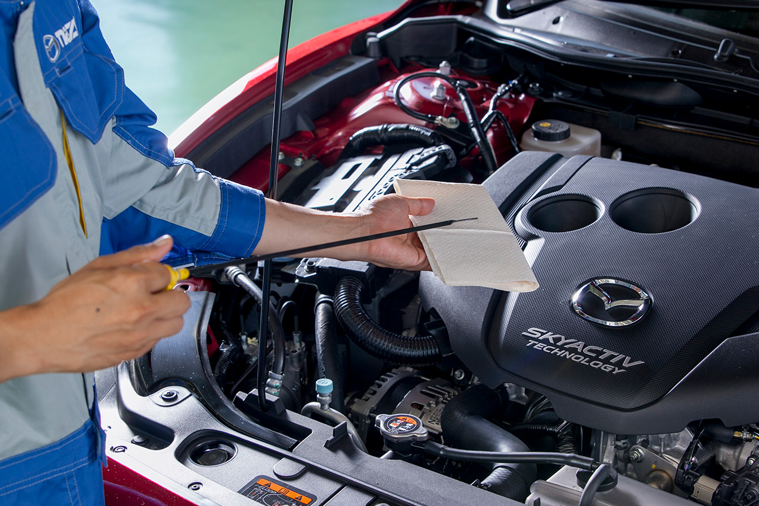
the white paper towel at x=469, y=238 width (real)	0.1 m.
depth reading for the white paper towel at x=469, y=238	1.3 m.
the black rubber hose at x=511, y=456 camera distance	1.3 m.
